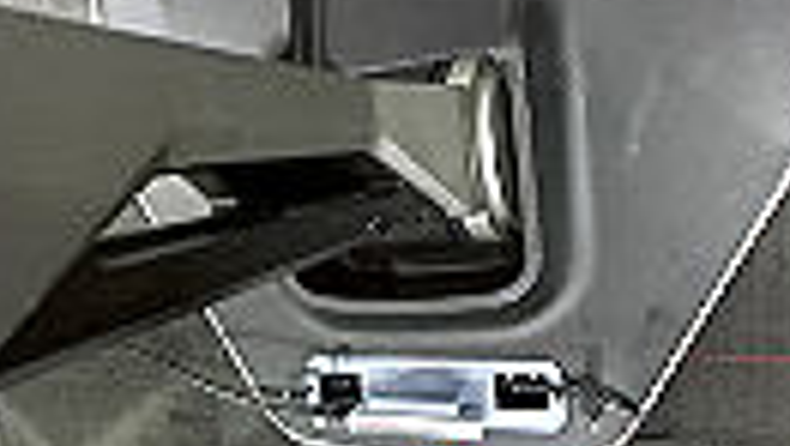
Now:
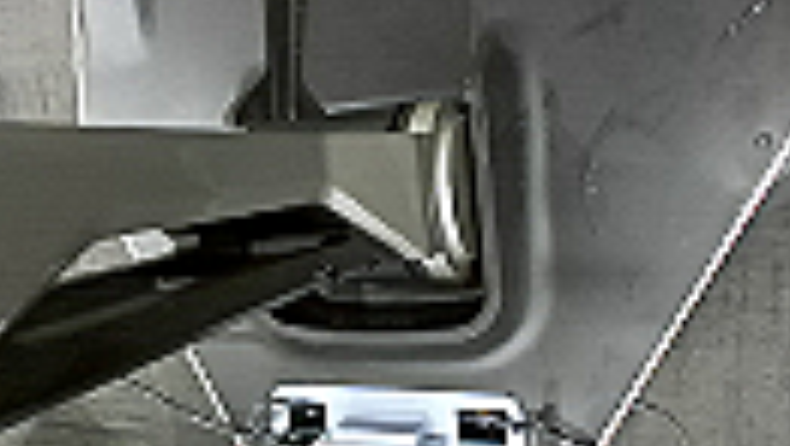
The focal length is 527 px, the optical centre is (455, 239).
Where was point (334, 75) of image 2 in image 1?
[362, 40]
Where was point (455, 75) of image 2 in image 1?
[490, 32]
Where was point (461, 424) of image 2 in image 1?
[500, 390]
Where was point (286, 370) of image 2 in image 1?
[317, 342]
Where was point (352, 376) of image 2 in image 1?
[386, 346]
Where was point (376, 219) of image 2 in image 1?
[423, 171]
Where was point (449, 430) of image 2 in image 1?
[487, 398]
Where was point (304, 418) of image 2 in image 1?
[339, 389]
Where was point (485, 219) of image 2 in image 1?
[525, 181]
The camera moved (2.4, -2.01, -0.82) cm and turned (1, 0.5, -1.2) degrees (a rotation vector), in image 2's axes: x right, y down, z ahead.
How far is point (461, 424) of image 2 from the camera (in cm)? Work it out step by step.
Same point in image 1: (500, 390)
Lens distortion: small
Without the rotation = (500, 390) rotated by (-1, -0.5, 1.2) degrees = (492, 401)
Shift in x = 492 - 461 = 31 px
Pixels from centre = 492 - 455 = 37 px
Depth = (focal length * move right - pixels from centre * move ahead) / shift = (527 * 2.4 - 37 * (-0.82)) / 31 = (1264.8 - (-30.34)) / 31 = 1295.14 / 31 = 41.8 cm
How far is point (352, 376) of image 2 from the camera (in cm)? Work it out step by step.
Same point in image 1: (386, 346)
Lens distortion: small
Without the rotation = (386, 346) rotated by (-1, -0.5, 1.2) degrees = (379, 354)
Shift in x = 379 - 352 = 27 px
Pixels from centre = 379 - 455 = -76 px
Depth = (focal length * move right - pixels from centre * move ahead) / shift = (527 * 2.4 - (-76) * (-0.82)) / 27 = (1264.8 - 62.32) / 27 = 1202.48 / 27 = 44.5 cm
